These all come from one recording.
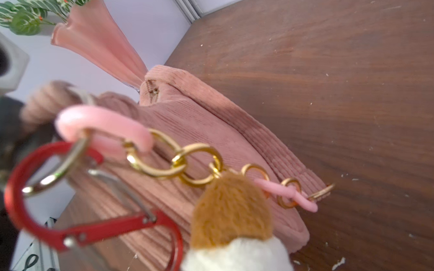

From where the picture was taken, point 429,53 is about 22.0 centimetres away.
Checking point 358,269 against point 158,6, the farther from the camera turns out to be point 158,6.
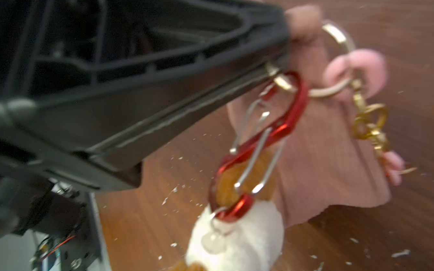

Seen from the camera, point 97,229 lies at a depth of 37.0 centimetres.
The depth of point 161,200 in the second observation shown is 34.5 centimetres.
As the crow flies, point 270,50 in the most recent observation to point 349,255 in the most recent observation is 20.1 centimetres.
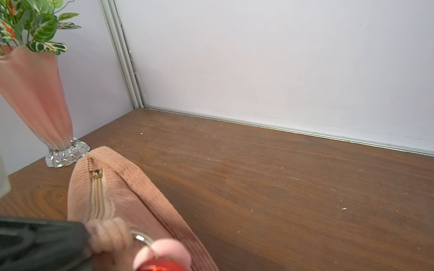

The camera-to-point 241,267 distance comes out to 26.6 centimetres.
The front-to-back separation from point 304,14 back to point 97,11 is 25.4 centimetres.
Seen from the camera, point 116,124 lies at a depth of 76.2 centimetres.
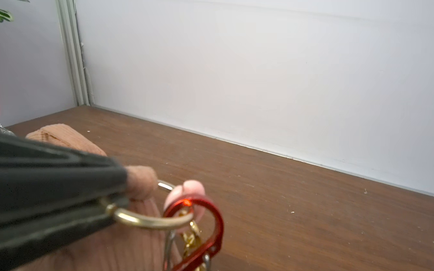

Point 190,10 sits 54.6 centimetres from the camera.
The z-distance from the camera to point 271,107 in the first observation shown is 31.9 centimetres.
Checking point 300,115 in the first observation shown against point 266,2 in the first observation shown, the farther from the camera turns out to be point 266,2 in the first observation shown.
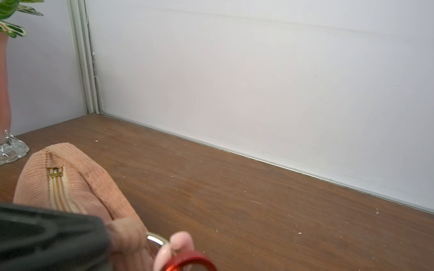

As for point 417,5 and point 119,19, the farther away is point 119,19.
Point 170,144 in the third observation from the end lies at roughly 57.4 centimetres from the camera.
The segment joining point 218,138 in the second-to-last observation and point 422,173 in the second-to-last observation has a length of 46.7 centimetres.
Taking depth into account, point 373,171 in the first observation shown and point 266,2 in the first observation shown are 45.7 centimetres apart.
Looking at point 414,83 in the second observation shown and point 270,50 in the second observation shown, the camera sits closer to point 270,50 in the second observation shown.
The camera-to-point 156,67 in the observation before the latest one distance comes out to 63.0 centimetres.
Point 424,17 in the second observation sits 30.7 centimetres from the camera.
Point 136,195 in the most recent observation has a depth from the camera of 40.9 centimetres.
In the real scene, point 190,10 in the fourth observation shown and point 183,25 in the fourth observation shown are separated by 3.4 centimetres, point to point.
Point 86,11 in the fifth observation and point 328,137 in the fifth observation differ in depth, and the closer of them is point 328,137 in the fifth observation.
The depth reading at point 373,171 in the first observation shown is 19.0 centimetres.
